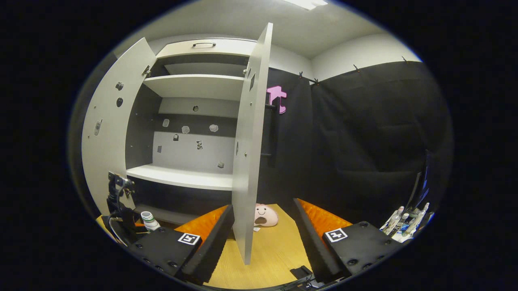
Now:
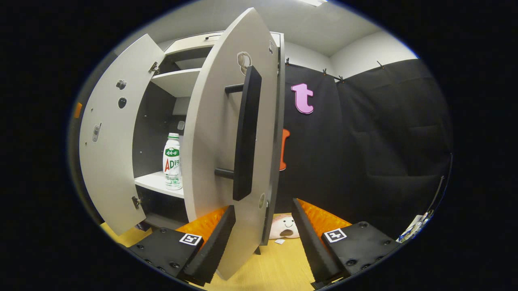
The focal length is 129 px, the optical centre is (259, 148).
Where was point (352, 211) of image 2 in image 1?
[327, 205]
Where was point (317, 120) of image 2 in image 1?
[289, 119]
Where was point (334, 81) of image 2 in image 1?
[309, 84]
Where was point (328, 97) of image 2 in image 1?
[301, 98]
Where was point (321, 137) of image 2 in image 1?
[291, 135]
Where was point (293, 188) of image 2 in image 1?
[266, 181]
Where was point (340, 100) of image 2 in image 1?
[313, 101]
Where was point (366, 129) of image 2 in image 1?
[336, 128]
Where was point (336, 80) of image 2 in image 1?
[311, 82]
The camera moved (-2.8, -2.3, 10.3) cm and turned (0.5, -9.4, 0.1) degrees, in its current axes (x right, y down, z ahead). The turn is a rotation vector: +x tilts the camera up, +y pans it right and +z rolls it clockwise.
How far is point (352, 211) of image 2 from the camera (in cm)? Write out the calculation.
In image 1: (327, 205)
Lens distortion: too large to triangulate
Depth ~ 77.6 cm
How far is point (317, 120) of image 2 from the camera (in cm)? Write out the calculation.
In image 1: (289, 119)
Lens distortion: too large to triangulate
Depth ~ 92.8 cm
